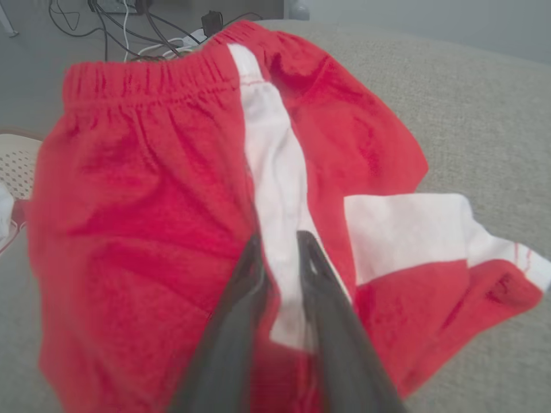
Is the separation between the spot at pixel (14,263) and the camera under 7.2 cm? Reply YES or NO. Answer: NO.
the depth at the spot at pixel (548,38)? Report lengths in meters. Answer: 0.405
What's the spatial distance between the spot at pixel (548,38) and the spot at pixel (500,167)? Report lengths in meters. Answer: 0.469
